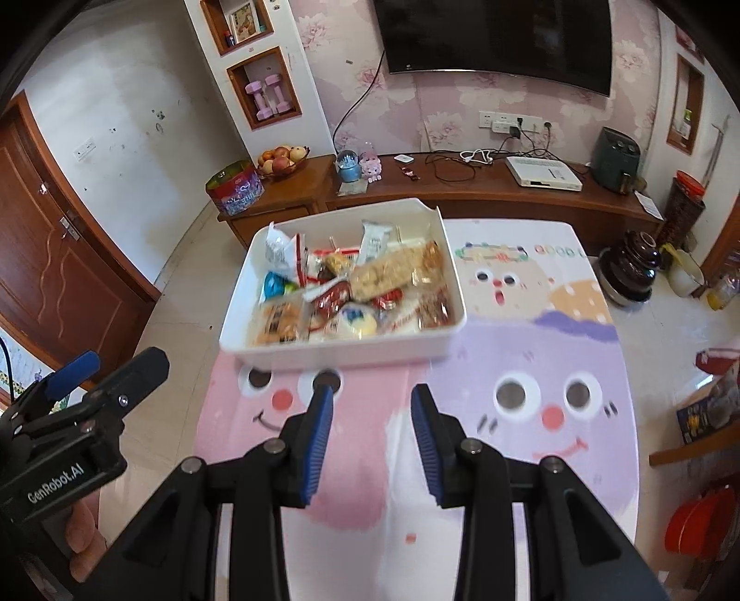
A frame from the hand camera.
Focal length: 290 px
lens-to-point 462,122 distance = 106.3cm
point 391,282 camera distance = 37.7cm
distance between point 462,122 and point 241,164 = 105.7cm
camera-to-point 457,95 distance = 94.7cm
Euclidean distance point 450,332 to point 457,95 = 126.0cm
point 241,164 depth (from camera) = 106.2cm
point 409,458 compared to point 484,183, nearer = point 409,458
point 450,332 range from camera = 28.7cm
